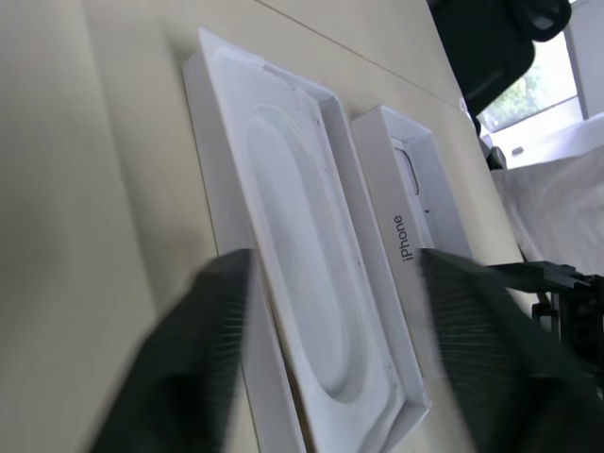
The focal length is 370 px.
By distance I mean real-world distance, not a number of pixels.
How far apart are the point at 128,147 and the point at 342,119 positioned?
0.13 meters

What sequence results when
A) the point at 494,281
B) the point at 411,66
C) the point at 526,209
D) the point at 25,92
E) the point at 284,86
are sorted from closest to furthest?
the point at 494,281 → the point at 25,92 → the point at 284,86 → the point at 411,66 → the point at 526,209

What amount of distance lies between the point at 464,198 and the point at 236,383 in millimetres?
436

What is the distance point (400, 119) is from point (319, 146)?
10.9cm

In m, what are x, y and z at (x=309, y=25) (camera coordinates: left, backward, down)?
(-0.005, -0.275, -0.151)

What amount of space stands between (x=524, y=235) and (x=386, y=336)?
0.66 metres

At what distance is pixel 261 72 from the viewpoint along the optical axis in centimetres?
17.7

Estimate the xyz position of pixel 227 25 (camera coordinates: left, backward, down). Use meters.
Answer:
(0.041, -0.201, -0.110)

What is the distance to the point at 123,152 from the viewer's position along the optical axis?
0.423 ft

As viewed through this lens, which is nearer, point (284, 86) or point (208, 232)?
point (208, 232)

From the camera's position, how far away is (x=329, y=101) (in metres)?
0.22

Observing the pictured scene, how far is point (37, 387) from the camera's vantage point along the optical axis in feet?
0.30

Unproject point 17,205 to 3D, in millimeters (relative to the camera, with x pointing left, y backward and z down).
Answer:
(77, -100, -6)

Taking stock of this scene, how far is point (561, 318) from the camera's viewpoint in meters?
0.23

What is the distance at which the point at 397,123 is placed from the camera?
28.7 centimetres

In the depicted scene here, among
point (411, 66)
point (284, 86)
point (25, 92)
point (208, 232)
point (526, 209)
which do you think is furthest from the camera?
point (526, 209)

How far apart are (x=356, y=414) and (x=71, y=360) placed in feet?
0.37

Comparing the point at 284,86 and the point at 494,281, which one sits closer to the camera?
the point at 494,281

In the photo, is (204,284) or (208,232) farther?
(208,232)

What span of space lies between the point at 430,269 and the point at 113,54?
0.14 metres

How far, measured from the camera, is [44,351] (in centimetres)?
9.5

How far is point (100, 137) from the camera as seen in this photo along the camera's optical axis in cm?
12.4

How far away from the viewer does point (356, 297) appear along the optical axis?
0.622ft
